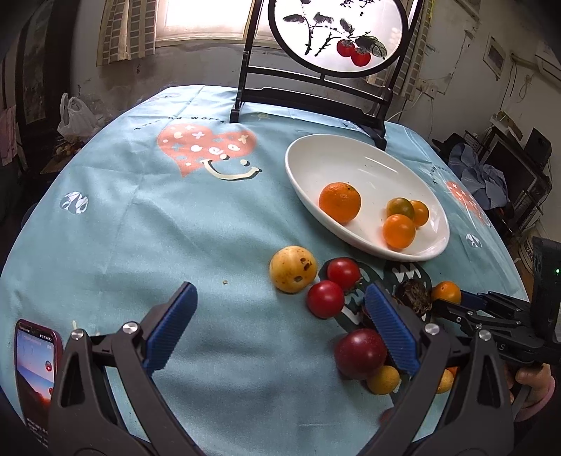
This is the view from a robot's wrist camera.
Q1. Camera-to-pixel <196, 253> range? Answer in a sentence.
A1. The depth of pixel <196, 253> is 7.1in.

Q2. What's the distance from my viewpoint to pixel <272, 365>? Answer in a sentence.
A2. The depth of pixel <272, 365> is 5.2in.

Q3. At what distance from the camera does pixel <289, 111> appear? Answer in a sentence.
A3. Along the camera's viewing axis, pixel <289, 111> is 19.0in out.

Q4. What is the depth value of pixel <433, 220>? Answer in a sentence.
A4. In this image, the depth of pixel <433, 220> is roughly 10.6in.

